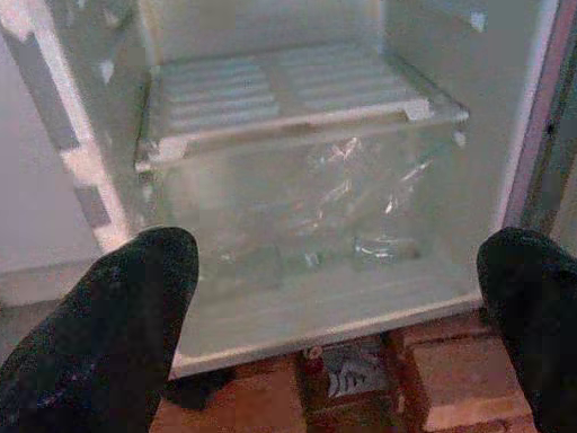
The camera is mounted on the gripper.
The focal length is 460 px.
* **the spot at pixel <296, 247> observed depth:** 611 mm
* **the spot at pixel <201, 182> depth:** 541 mm
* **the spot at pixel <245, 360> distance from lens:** 574 mm
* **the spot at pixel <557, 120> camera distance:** 402 mm
